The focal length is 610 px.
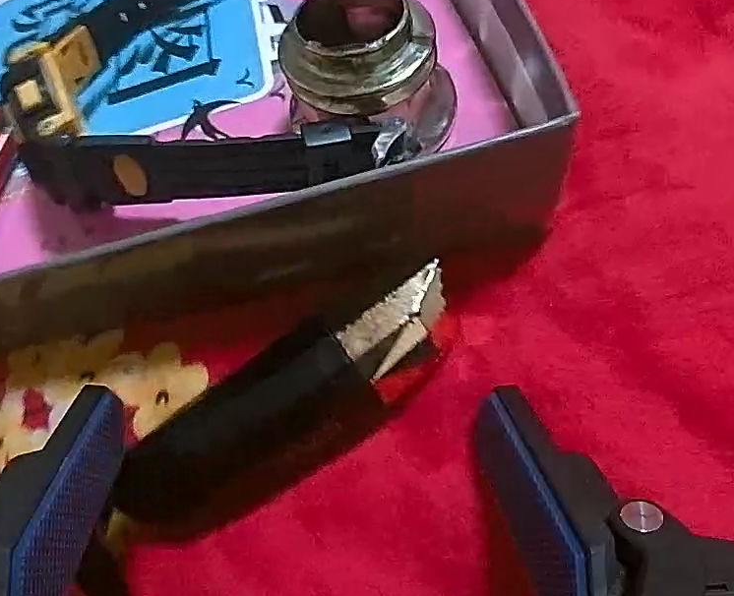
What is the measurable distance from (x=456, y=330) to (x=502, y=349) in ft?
0.037

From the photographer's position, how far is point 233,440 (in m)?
0.116

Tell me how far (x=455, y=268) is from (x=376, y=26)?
0.058 meters

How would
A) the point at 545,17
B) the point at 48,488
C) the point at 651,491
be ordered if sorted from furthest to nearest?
the point at 545,17 → the point at 651,491 → the point at 48,488

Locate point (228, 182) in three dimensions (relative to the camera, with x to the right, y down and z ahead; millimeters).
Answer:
(-30, -25, 130)

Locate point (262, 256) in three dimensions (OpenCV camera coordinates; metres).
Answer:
(-0.022, -0.009, 0.125)

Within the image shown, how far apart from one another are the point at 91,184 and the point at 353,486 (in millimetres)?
92

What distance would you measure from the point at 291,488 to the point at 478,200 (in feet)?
0.238

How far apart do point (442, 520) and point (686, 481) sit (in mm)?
53

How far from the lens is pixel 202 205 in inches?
5.80

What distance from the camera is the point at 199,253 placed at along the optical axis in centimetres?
11.9

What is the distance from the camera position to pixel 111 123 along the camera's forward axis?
0.543 feet

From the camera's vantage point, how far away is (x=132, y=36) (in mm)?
167

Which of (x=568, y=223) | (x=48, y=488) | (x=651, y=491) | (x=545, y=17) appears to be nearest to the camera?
(x=48, y=488)

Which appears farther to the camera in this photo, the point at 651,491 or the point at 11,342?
the point at 11,342

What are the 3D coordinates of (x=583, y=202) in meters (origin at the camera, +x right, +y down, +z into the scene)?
(0.054, -0.022, 0.142)

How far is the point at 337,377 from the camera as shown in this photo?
118mm

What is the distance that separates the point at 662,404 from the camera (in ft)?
0.394

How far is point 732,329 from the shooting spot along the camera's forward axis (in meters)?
0.122

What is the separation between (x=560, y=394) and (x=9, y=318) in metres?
0.129

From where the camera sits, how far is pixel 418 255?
0.453 feet

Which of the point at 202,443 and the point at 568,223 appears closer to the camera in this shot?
the point at 202,443

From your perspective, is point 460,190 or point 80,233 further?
point 80,233
